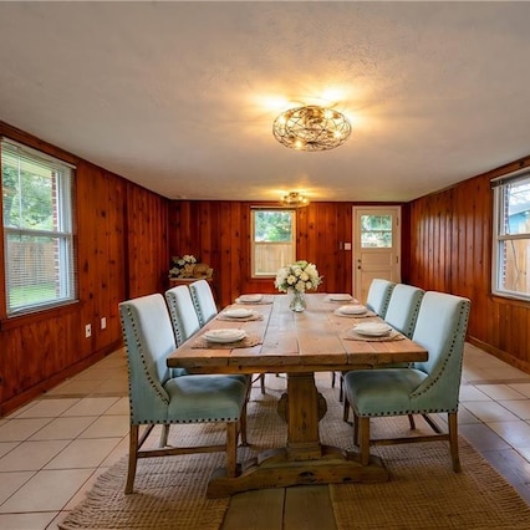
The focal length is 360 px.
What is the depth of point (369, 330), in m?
1.962
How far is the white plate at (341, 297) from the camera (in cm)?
348.4
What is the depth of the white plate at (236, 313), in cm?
253.0
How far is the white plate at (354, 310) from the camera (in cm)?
265.6
